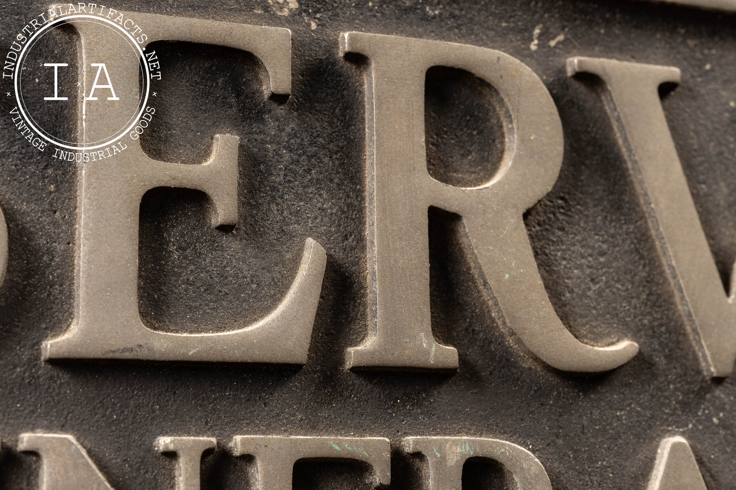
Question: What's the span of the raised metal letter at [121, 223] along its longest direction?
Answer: approximately 50 mm

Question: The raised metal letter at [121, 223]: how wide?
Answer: approximately 35 mm

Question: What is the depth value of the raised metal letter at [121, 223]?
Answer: approximately 155 mm

